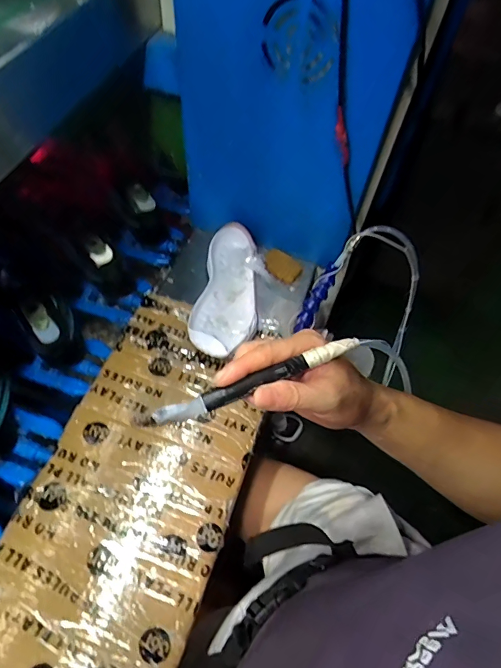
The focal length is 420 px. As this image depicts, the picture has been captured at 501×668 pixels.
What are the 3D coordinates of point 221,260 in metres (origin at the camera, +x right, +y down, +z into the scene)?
(-0.049, -0.123, 0.711)

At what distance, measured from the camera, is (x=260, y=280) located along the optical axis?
696mm

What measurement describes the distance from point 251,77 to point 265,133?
0.254 ft

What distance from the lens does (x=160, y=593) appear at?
0.47 m

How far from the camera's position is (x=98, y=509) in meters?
0.51

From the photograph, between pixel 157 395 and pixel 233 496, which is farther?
pixel 157 395

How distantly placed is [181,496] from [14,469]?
0.782 feet

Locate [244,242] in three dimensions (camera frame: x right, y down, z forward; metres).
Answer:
(-0.010, -0.153, 0.707)

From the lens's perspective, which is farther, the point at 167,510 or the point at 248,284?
the point at 248,284

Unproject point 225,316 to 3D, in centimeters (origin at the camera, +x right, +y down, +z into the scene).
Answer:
(-3.9, -2.7, 65.4)

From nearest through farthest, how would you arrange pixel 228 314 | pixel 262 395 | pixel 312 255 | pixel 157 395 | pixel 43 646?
pixel 262 395 → pixel 43 646 → pixel 157 395 → pixel 228 314 → pixel 312 255

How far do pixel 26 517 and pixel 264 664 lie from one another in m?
0.33

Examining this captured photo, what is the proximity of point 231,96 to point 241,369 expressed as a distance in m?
0.44

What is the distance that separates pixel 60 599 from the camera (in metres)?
0.46

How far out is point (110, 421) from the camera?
57.0 cm

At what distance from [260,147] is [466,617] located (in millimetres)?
596

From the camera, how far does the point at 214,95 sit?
57.6cm

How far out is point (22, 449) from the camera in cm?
58.5

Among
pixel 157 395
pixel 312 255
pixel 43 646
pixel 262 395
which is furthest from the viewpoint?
pixel 312 255

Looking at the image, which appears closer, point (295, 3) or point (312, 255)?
point (295, 3)

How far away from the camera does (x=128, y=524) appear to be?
0.51 m

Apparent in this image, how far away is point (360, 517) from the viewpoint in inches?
20.72
